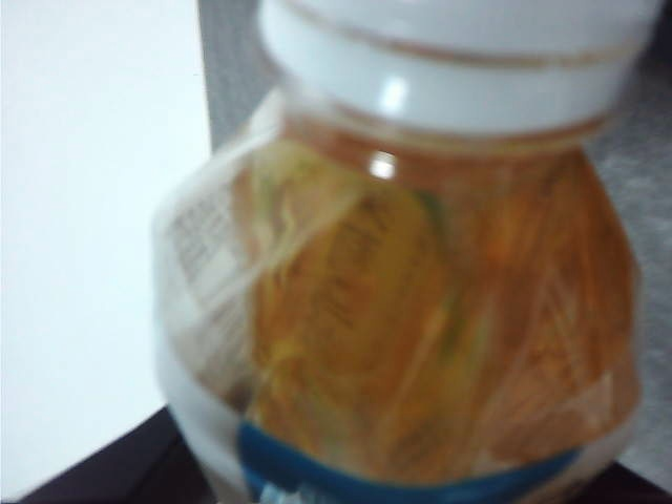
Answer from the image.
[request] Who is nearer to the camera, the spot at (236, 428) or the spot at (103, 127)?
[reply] spot at (236, 428)
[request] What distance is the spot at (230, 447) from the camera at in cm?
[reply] 10.2
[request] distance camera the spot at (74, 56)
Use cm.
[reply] 48.7
